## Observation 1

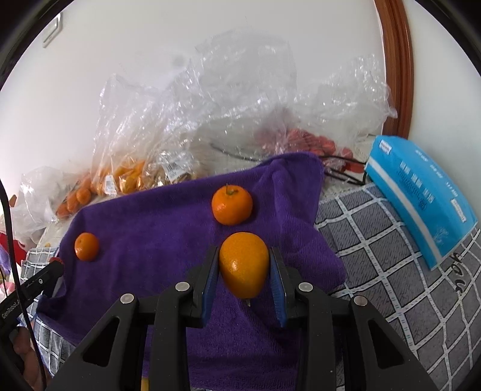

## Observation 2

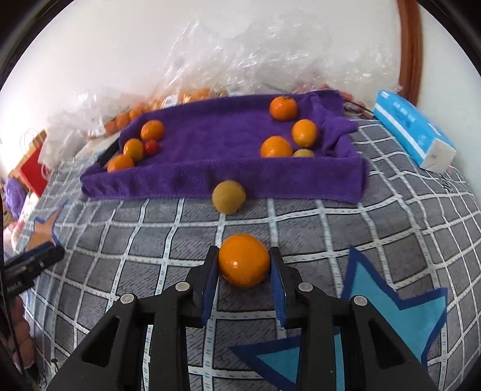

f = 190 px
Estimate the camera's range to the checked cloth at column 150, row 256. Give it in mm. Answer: Approximately 135 millimeters.
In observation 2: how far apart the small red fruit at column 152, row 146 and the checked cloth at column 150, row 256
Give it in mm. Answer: Around 165 millimeters.
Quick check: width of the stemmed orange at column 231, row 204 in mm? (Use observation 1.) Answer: Approximately 43 millimeters.
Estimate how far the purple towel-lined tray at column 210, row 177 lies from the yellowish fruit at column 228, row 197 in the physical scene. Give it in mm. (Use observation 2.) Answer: Approximately 26 millimeters.
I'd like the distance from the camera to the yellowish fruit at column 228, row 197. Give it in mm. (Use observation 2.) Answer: Estimated at 148 millimeters.
